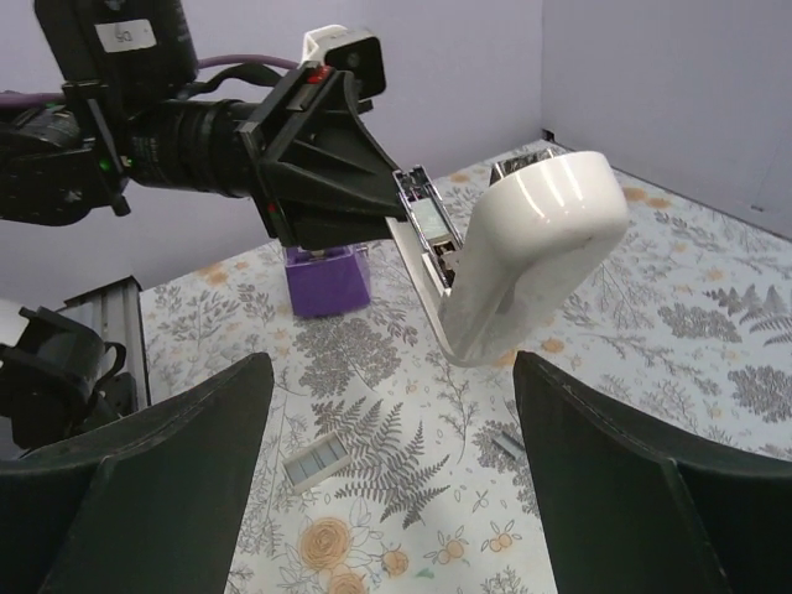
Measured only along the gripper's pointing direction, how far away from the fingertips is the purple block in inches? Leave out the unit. 11.3
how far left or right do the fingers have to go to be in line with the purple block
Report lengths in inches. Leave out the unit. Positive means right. -3.0
